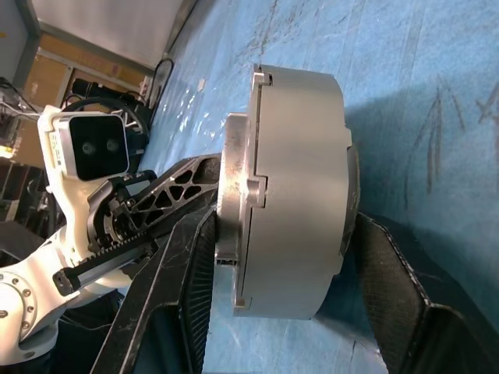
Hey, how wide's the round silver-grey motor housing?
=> Somewhere near 4.2 centimetres.
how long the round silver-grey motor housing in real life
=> Looks like 8.5 centimetres.
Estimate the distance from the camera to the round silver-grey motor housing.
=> 8.3 centimetres, roughly.
